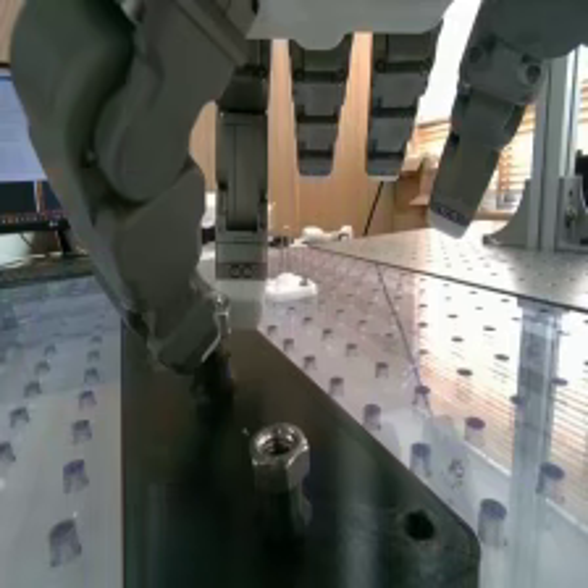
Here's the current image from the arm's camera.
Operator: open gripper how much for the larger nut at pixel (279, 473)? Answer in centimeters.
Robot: About 1.2 cm.
